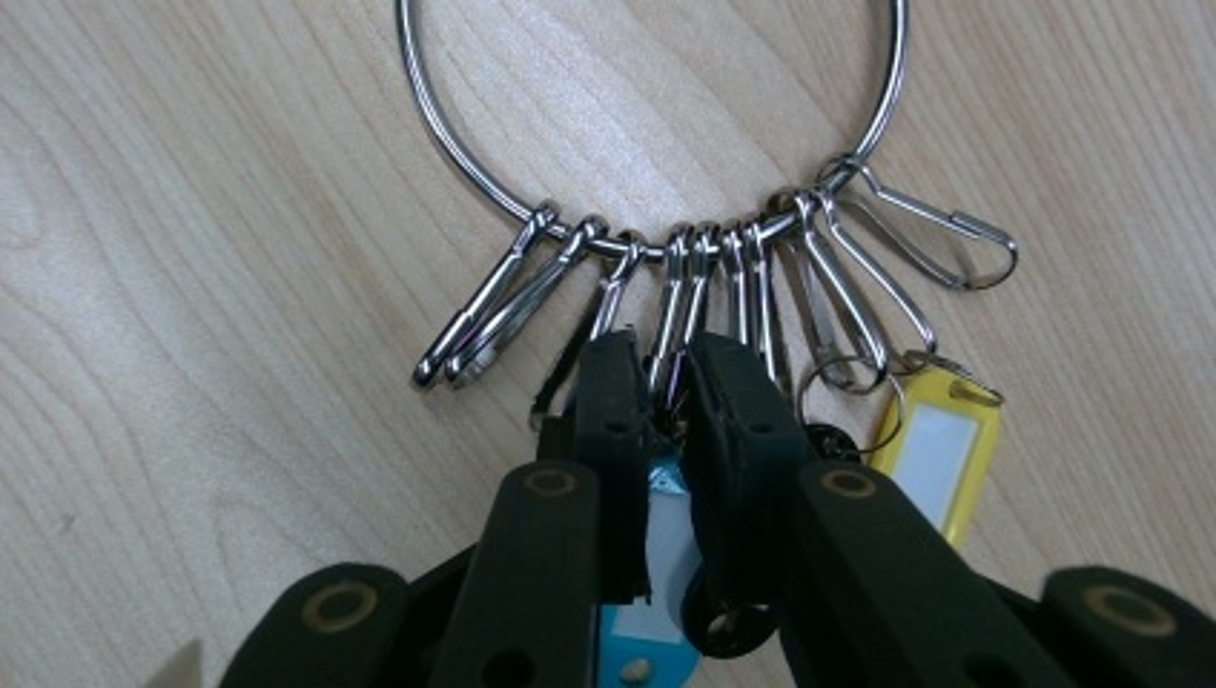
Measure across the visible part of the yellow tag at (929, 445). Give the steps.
Physical size ≈ 2.3 cm
Endpoints: (880, 426), (987, 467)
Apparent size = √((987 - 880)² + (467 - 426)²) = 115 px
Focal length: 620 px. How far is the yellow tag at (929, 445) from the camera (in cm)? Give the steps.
Depth = focal length · physical size / apparent size = 620 · 2.3 / 115 = 12.4 cm
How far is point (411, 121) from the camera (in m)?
0.108
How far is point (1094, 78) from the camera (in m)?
0.117
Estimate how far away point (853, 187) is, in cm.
11.4
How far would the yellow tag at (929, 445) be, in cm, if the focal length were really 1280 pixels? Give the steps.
Depth = focal length · physical size / apparent size = 1280 · 2.3 / 115 = 25.6 cm
